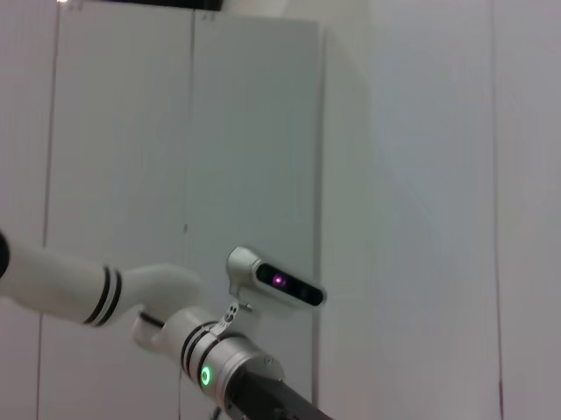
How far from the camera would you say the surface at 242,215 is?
About 1.313 meters from the camera.
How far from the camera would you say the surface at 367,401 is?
About 1.066 meters from the camera.
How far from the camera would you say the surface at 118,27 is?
About 1.251 meters from the camera.
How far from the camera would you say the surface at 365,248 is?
About 1.088 meters from the camera.
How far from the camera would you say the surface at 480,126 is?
About 0.735 meters from the camera.
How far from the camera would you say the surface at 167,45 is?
About 1.271 meters from the camera.
